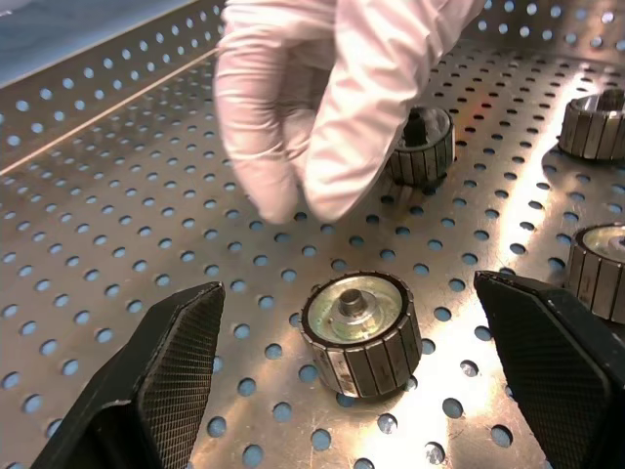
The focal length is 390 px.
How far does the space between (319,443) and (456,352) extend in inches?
2.74

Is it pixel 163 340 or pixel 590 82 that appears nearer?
pixel 163 340

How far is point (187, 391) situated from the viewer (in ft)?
0.249

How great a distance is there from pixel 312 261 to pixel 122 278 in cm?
11.6

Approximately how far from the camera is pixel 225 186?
0.926 feet

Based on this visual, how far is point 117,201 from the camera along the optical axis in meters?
0.286

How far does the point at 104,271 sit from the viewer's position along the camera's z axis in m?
0.238

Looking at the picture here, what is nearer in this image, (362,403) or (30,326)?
(362,403)

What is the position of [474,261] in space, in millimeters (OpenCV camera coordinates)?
(86, 13, 206)

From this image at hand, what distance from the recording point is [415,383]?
0.164 metres

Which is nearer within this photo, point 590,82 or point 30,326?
point 30,326

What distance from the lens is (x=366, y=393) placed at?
14.4 cm

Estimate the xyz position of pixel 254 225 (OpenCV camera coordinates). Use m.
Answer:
(-0.038, -0.008, 0.246)

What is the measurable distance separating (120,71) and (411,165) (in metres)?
0.341

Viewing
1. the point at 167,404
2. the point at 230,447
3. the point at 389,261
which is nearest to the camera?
the point at 167,404

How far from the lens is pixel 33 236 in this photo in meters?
0.271

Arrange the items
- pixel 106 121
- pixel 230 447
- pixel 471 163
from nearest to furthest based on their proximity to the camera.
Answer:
pixel 230 447 → pixel 471 163 → pixel 106 121

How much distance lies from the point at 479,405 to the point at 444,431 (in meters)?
0.018

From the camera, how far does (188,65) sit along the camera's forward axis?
1.449ft

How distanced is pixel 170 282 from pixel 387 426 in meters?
0.142

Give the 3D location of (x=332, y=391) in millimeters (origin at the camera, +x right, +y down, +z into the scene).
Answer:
(8, 66, 164)

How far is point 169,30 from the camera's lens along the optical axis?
0.418m

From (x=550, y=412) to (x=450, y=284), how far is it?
4.91 inches
